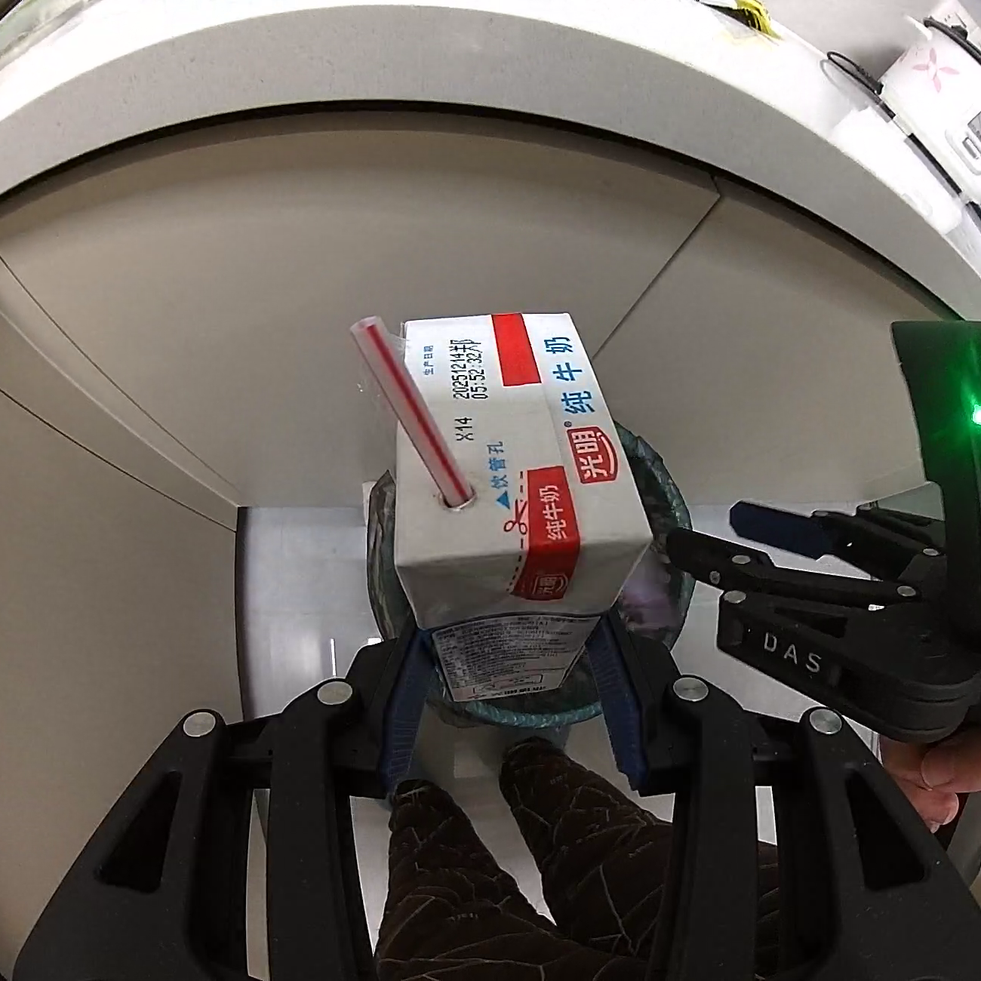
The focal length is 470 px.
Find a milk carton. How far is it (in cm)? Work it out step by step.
Location: (515, 468)
Endpoints: (396, 516), (633, 474)
Size in pixels = √((633 - 396)² + (516 - 474)²) = 241 px
Actual size ≈ 4.1 cm
Depth = focal length · actual size / size in pixels = 470 · 4.1 / 241 = 8.0 cm
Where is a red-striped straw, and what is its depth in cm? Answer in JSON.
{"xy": [413, 412], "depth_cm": 6.7}
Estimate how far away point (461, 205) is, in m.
0.18
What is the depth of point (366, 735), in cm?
6.8
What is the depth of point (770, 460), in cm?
58.8
